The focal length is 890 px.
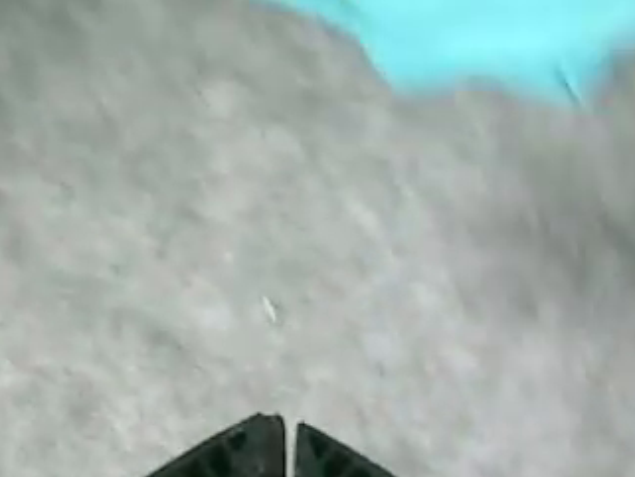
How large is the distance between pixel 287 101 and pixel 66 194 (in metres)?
0.051

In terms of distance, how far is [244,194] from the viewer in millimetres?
187

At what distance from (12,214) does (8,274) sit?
0.014 m

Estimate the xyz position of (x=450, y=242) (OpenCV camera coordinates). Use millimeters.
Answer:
(28, 1, 189)

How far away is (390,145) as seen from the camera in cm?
18.3

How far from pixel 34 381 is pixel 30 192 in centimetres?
4.5

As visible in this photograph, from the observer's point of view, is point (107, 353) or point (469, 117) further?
point (107, 353)

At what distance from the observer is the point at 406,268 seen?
191mm

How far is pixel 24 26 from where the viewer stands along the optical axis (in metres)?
0.178

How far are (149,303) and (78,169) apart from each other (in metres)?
0.033

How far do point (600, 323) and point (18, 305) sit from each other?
12.8 centimetres

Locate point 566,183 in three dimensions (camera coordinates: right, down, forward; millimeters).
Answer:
(52, -11, 184)

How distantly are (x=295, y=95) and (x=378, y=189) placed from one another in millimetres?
25

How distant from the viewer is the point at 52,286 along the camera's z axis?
19.6cm

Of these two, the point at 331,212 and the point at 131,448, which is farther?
the point at 131,448

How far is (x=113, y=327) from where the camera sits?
7.84 inches

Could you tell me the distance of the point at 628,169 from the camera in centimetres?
18.2

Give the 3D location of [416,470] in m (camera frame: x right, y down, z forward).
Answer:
(0.024, 0.055, 0.209)

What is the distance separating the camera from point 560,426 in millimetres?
203

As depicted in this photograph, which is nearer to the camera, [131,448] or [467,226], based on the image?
[467,226]

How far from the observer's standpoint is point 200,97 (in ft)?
0.594
